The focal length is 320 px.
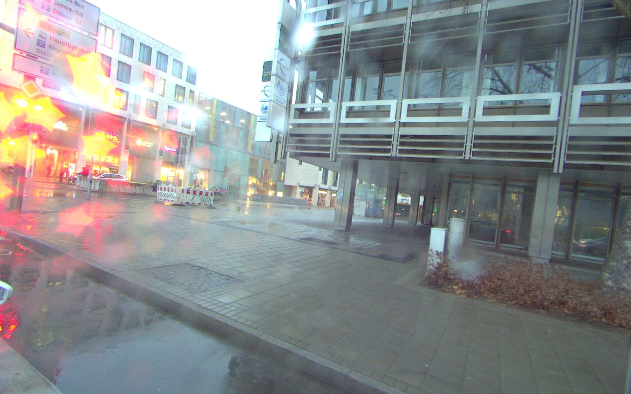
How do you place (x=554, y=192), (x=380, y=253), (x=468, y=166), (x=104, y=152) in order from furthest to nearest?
(x=104, y=152) > (x=468, y=166) > (x=554, y=192) > (x=380, y=253)

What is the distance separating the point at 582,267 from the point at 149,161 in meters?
54.6

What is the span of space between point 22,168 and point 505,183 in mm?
51494

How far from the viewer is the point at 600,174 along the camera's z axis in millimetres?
10609

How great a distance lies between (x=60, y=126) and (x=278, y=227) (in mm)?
39803

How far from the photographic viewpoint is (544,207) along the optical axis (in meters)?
11.0

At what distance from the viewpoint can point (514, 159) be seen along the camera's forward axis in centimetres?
1015

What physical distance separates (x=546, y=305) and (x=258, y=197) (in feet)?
192

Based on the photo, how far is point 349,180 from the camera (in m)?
14.4

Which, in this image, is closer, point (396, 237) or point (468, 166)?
point (468, 166)

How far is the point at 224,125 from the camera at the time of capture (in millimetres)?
63176

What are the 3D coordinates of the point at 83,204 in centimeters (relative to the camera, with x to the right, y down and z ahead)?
(-1025, -5, 1422)

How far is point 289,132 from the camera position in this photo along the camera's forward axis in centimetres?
1431

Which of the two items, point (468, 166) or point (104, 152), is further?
point (104, 152)

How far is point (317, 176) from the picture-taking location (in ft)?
247

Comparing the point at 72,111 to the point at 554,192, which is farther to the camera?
the point at 72,111

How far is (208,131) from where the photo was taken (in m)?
60.1

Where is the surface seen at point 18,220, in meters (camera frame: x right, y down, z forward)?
(-7.94, 0.36, 8.64)

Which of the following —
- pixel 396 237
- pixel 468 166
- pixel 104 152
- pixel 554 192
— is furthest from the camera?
pixel 104 152

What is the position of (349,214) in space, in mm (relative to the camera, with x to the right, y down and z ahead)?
(1446, 367, 14501)

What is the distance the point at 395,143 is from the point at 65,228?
1039 cm

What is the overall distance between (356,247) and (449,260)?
367 centimetres

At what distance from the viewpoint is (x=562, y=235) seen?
2692cm
